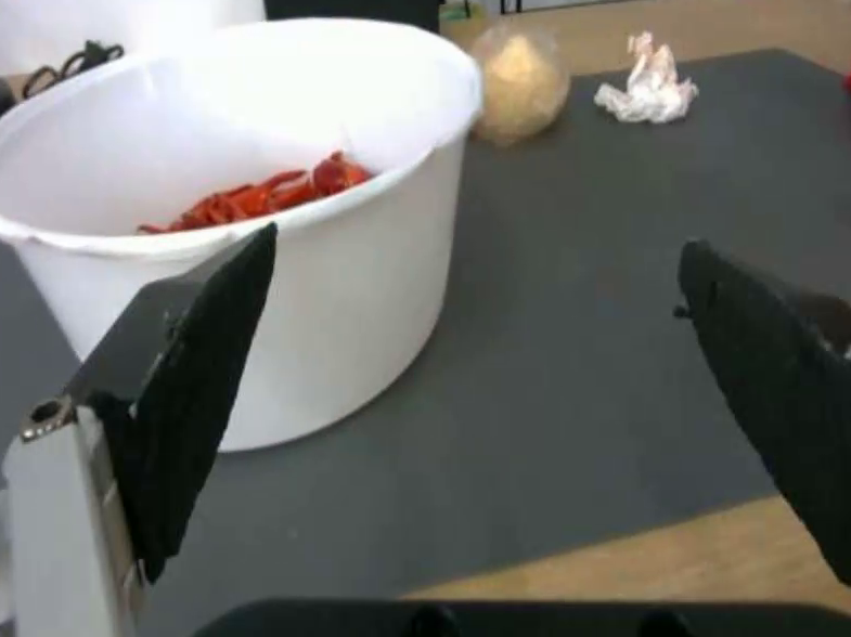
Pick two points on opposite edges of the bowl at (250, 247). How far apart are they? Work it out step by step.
True size ~ 21.8 cm
Opposite edges: (193, 44), (303, 434)
Size in pixels = sqrt((303 - 193)**2 + (434 - 44)**2) = 405 px
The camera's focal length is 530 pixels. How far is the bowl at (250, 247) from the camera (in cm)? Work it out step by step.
Distance = focal length * true size / size in pixels = 530 * 21.8 / 405 = 28.5 cm
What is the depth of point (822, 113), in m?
0.445
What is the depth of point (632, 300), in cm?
28.6
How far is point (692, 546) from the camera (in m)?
0.188
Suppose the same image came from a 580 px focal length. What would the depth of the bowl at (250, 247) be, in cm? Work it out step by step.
Distance = focal length * true size / size in pixels = 580 * 21.8 / 405 = 31.2 cm
